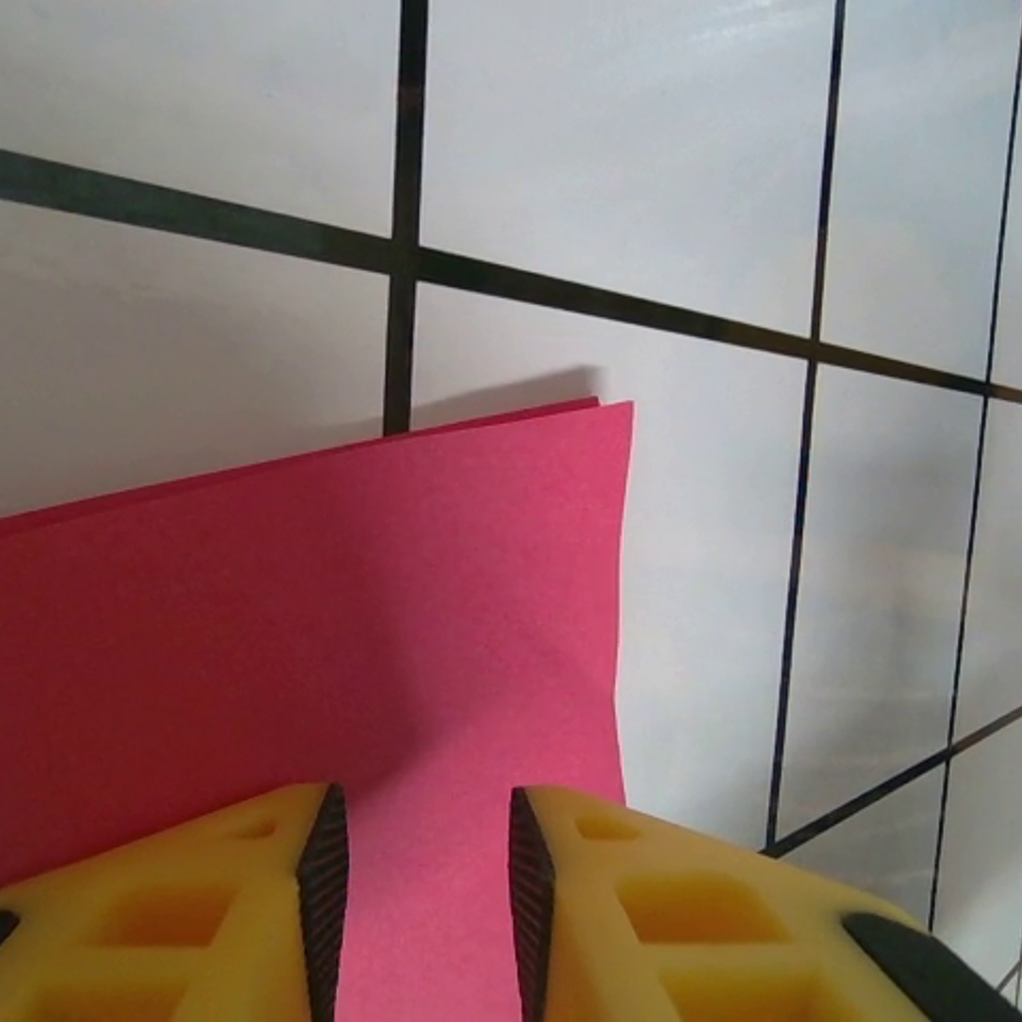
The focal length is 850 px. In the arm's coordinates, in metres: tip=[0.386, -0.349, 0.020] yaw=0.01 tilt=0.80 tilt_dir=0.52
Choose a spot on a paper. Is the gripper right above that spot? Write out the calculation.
Paper: pixel (384, 618)
Spot straight below the gripper: (382, 798)
Gap right in the picture ≈ 0.000 m
Gap up in the picture ≈ 0.022 m
Picture right, in the arm's axes = (cos(yaw), sin(yaw)) = (cos(0.01), sin(0.01)) = (1.000, 0.010)
Picture up, in the arm's axes = (-sin(yaw), cos(yaw)) = (-0.010, 1.000)
Move = gap right × picture right + gap up × picture up = 0.000 × (1.000, 0.010) + 0.022 × (-0.010, 1.000) = (0.000, 0.022) m
Target = tip + move = (0.386, -0.349) + (0.000, 0.022) = (0.386, -0.327) m
Distance to move = √(0.000² + 0.022²) = 0.022 m
Lined up (within 0.02 m)? 0.022 ≥ 0.02, so no
